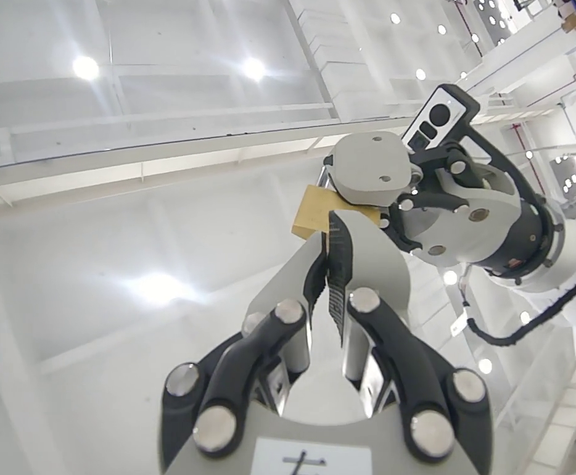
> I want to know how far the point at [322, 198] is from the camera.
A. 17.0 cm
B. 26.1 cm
A
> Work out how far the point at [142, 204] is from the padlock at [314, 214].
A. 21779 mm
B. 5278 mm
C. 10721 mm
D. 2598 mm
D
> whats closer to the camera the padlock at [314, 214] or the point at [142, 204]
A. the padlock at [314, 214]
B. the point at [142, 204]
A
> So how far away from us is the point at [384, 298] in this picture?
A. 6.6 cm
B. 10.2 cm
B
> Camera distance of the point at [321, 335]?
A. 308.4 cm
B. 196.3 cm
A
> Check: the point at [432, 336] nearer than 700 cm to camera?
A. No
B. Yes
B
